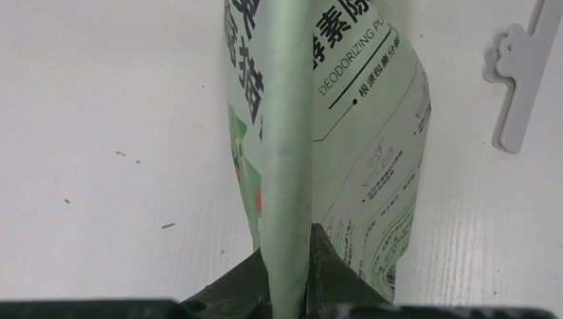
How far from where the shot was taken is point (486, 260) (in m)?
0.301

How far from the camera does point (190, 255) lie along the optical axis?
33.9cm

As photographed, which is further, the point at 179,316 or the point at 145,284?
the point at 145,284

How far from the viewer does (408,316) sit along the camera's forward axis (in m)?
0.032

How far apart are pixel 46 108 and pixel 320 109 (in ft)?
1.060

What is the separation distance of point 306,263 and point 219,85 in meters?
0.288

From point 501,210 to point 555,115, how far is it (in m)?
0.091

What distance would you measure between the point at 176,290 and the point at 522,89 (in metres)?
0.322

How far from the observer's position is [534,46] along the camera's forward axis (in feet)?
1.054

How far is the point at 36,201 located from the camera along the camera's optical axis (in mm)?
371

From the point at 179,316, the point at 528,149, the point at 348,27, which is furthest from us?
the point at 528,149

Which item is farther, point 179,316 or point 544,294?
point 544,294

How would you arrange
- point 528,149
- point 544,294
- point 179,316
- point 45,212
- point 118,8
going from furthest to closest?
point 118,8 → point 45,212 → point 528,149 → point 544,294 → point 179,316

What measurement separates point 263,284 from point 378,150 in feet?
0.421

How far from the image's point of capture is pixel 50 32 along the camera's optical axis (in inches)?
15.96

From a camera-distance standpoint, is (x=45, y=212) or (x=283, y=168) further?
(x=45, y=212)

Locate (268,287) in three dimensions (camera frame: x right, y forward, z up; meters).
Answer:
(-0.003, 0.087, -0.027)

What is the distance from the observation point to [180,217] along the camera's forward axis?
1.139 ft

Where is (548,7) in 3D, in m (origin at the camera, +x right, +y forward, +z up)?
(0.222, 0.328, 0.127)

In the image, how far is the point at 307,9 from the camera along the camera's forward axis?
9.4 cm

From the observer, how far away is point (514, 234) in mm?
302

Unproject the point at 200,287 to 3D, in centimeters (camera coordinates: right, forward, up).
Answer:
(-6.5, 33.2, -10.3)

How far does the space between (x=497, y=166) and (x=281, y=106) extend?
0.284 meters
